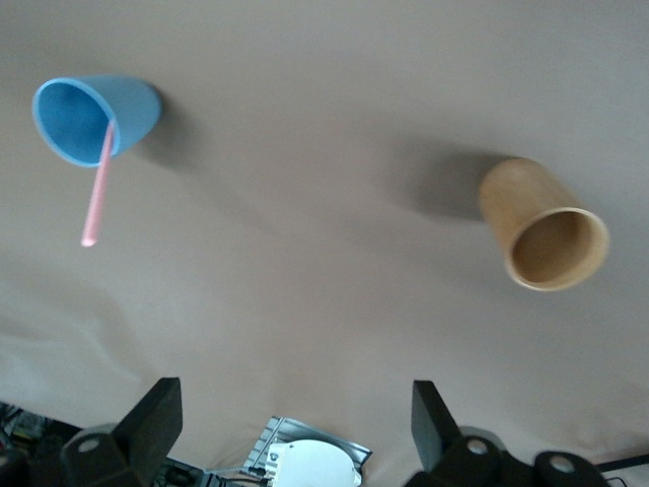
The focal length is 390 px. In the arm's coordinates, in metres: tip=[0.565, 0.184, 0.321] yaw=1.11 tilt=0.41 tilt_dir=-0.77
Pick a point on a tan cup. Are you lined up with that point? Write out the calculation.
Tan cup: pixel (553, 242)
Where the gripper would land: (351, 159)
Gap right in the picture ≈ 0.206 m
Gap up in the picture ≈ -0.056 m
Picture right, in the arm's axes = (cos(yaw), sin(yaw)) = (cos(1.11), sin(1.11)) = (0.445, 0.896)
Picture up, in the arm's axes = (-sin(yaw), cos(yaw)) = (-0.896, 0.445)
Move = gap right · picture right + gap up · picture up = 0.206 · (0.445, 0.896) + (-0.056) · (-0.896, 0.445) = (0.142, 0.160) m
Goal = tip + move = (0.565, 0.184) + (0.142, 0.160) = (0.707, 0.344) m
Length of the move = √(0.142² + 0.160²) = 0.214 m
Lined up (within 0.02 m)? 0.214 ≥ 0.02, so no
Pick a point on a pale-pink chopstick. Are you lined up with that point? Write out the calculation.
Pale-pink chopstick: pixel (91, 230)
Where the gripper would land: (351, 159)
Gap right in the picture ≈ -0.208 m
Gap up in the picture ≈ -0.017 m
Picture right, in the arm's axes = (cos(yaw), sin(yaw)) = (cos(1.11), sin(1.11)) = (0.445, 0.896)
Picture up, in the arm's axes = (-sin(yaw), cos(yaw)) = (-0.896, 0.445)
Move = gap right · picture right + gap up · picture up = -0.208 · (0.445, 0.896) + (-0.017) · (-0.896, 0.445) = (-0.077, -0.194) m
Goal = tip + move = (0.565, 0.184) + (-0.077, -0.194) = (0.488, -0.010) m
Length of the move = √((-0.077)² + (-0.194)²) = 0.209 m
Lined up (within 0.02 m)? 0.209 ≥ 0.02, so no
